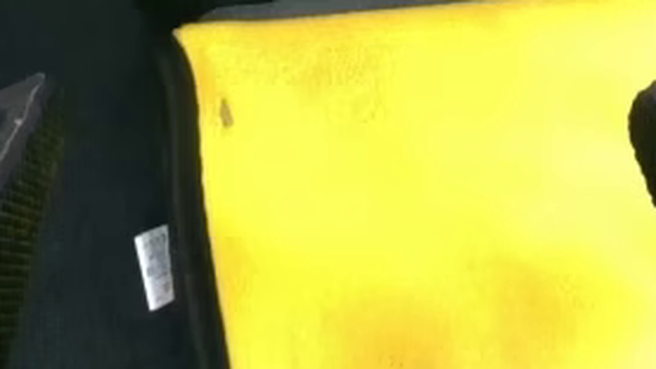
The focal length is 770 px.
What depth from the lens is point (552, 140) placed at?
0.265m

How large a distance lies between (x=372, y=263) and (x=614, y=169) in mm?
92

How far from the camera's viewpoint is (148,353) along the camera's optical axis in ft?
0.811

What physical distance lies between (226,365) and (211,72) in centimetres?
9.1

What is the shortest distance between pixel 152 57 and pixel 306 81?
0.055 meters

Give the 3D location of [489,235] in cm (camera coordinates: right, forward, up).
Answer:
(5.3, 26.1, -1.6)

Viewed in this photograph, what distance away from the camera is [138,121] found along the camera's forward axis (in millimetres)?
254

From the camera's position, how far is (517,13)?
265 millimetres

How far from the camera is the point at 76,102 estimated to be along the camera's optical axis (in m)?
0.251

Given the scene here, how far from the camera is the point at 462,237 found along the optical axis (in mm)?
258

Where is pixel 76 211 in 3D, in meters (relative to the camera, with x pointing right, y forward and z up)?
(-0.083, 0.247, -0.009)

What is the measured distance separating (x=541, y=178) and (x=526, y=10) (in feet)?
0.190

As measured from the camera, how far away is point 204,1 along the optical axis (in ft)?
0.864

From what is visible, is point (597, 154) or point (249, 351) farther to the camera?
point (597, 154)

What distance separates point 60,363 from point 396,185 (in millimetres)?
122

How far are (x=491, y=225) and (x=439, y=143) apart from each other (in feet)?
0.108

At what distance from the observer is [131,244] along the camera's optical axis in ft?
0.818

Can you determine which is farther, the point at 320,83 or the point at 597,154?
the point at 597,154

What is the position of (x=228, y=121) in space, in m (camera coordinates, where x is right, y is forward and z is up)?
(-0.032, 0.243, 0.020)

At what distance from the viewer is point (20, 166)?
9.8cm
